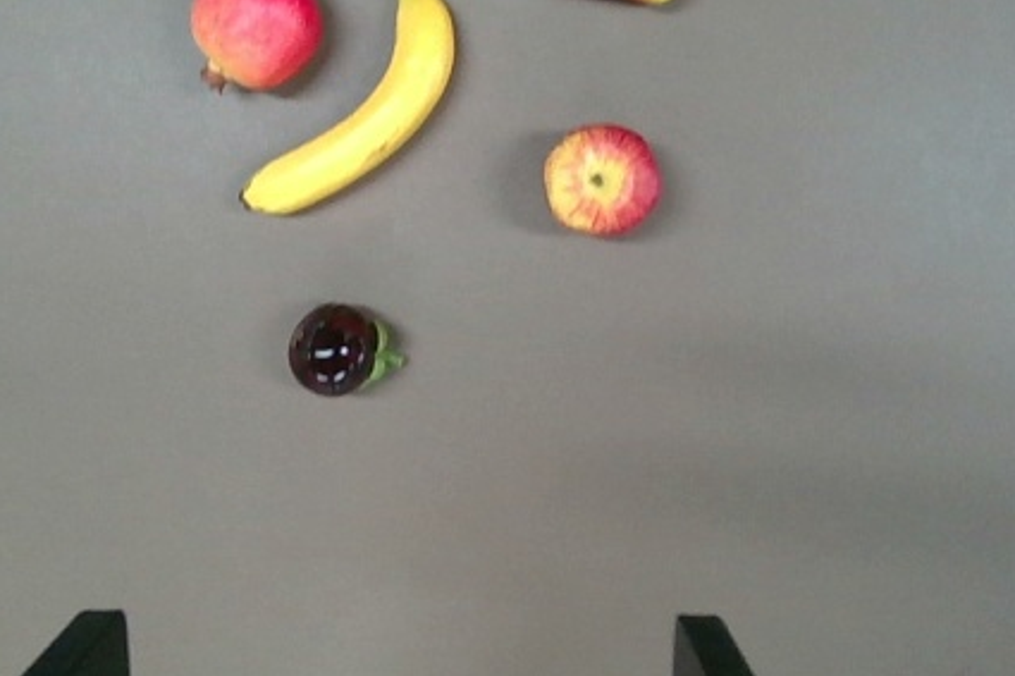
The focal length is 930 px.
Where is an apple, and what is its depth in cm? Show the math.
Pixel: (603, 177)
Opposite edges: (545, 180), (660, 180)
Apparent size = 660 - 545 = 115 px
Physical size ~ 6.9 cm
Distance from the camera = focal length * physical size / apparent size = 930 * 6.9 / 115 = 55.8 cm
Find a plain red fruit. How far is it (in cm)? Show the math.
Pixel: (256, 22)
Opposite edges: (191, 27), (320, 20)
Apparent size = sqrt((320 - 191)**2 + (27 - 20)**2) = 129 px
Physical size ~ 7.9 cm
Distance from the camera = focal length * physical size / apparent size = 930 * 7.9 / 129 = 57.0 cm
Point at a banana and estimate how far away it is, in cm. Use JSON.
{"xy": [342, 154], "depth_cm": 59.4}
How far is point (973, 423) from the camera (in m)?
0.618
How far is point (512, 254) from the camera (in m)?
0.630
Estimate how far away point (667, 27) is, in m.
0.603
